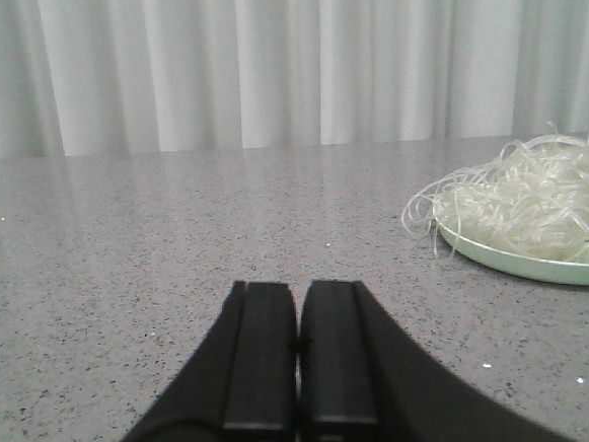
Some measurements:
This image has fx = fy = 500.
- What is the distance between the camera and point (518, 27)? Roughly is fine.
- Around 0.74m.
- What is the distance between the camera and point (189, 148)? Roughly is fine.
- Around 0.82m.
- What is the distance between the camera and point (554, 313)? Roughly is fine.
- Around 0.31m.
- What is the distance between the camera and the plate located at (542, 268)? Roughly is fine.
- Around 0.33m.
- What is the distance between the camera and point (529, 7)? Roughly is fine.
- Around 0.74m.
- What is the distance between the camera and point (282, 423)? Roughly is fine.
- Around 0.07m.
